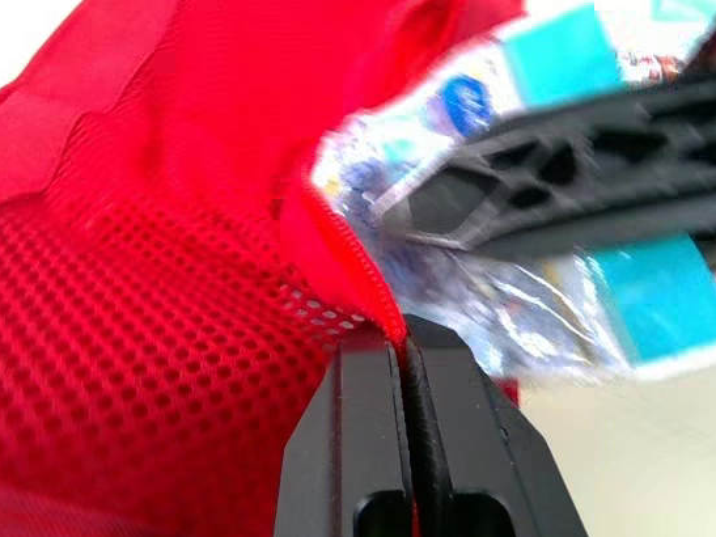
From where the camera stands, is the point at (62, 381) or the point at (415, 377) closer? point at (415, 377)
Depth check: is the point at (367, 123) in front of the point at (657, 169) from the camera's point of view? Nope.
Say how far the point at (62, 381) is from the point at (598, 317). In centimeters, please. 10.1
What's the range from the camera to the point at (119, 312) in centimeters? 11.0
